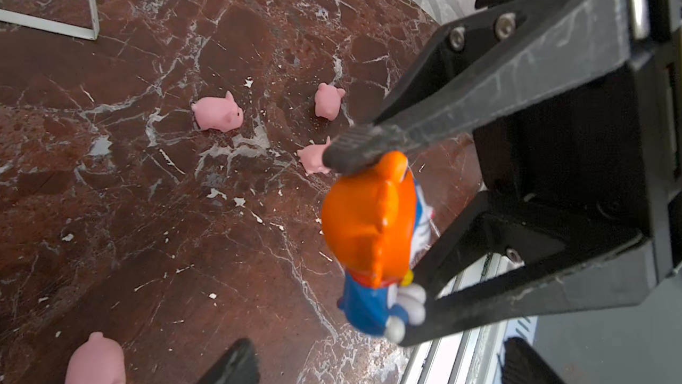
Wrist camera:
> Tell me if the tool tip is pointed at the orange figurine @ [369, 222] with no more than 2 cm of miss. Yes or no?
No
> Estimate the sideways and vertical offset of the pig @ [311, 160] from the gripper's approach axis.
Left by 7.1 cm, down by 9.4 cm
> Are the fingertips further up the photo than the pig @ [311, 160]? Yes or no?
No
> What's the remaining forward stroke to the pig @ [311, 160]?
28.5 cm
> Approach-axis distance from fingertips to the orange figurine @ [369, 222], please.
0.6 cm
